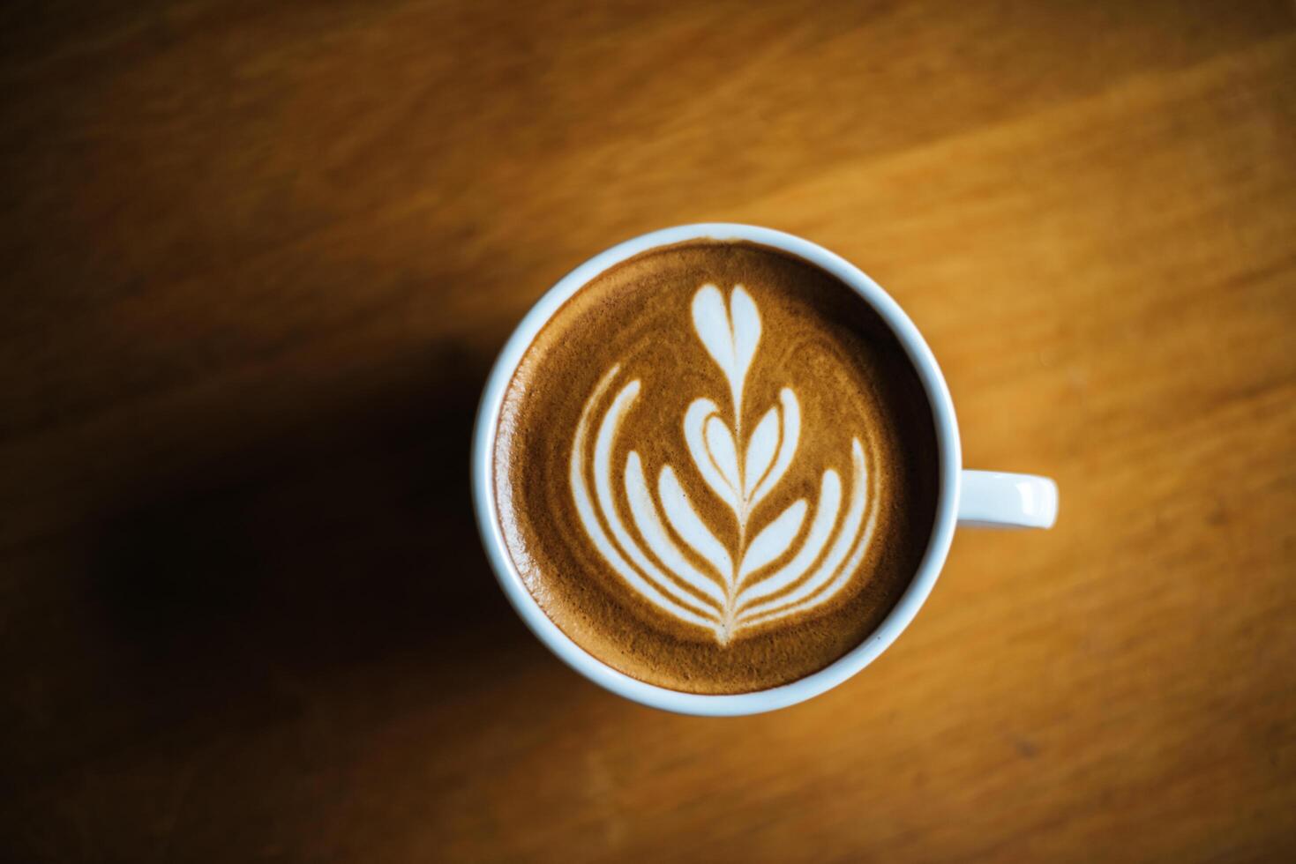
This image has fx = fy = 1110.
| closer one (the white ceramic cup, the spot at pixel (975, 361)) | the white ceramic cup |
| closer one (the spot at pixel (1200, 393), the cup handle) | the cup handle |
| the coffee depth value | 22 cm |
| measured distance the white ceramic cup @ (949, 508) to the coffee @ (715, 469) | 5 cm |
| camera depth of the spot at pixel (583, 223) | 25 cm |
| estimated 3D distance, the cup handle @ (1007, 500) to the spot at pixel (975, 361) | 5 cm |
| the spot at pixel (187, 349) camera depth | 25 cm |
